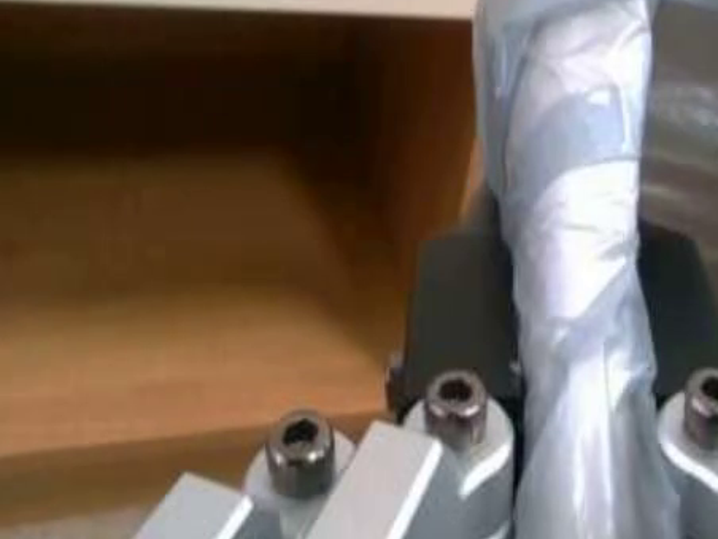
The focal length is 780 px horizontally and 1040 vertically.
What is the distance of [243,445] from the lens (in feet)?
1.586

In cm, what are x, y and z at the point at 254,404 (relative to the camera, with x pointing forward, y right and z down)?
(48.0, -6.0, 5.9)

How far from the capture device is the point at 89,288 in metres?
0.518

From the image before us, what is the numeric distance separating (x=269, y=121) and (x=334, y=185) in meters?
0.077

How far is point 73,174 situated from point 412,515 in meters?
0.539

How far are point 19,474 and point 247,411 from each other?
12.1 centimetres

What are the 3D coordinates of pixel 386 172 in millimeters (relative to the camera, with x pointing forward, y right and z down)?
(558, 21, -53)

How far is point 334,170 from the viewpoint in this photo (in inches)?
24.04

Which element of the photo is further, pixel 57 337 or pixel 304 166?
pixel 304 166

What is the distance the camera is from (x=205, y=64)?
2.193ft

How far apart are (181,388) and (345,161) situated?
8.00 inches

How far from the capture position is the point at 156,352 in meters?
0.496

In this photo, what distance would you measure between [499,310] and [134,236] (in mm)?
467

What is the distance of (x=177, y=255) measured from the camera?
542 mm

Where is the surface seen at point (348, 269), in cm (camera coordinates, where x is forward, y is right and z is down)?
(55.1, -0.6, -0.1)

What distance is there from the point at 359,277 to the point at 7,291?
8.59 inches

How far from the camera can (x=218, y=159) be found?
1.973 ft

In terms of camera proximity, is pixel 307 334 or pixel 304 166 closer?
pixel 307 334

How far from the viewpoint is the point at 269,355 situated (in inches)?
19.79

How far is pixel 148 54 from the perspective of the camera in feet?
2.180
